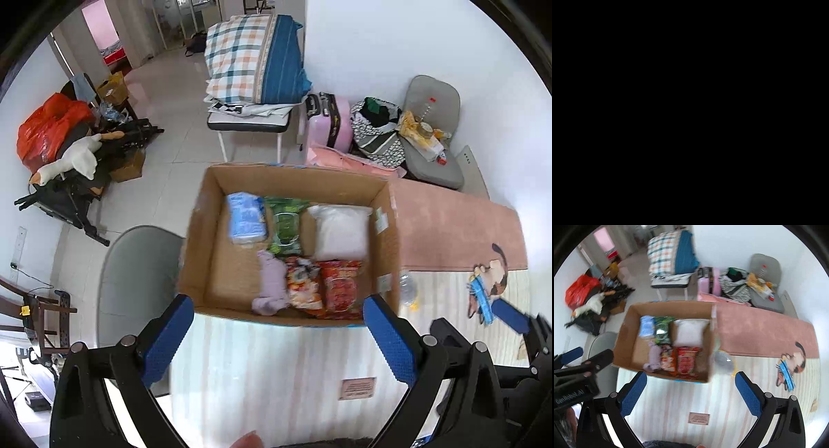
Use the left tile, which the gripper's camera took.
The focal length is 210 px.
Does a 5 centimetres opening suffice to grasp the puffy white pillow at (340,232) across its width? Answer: no
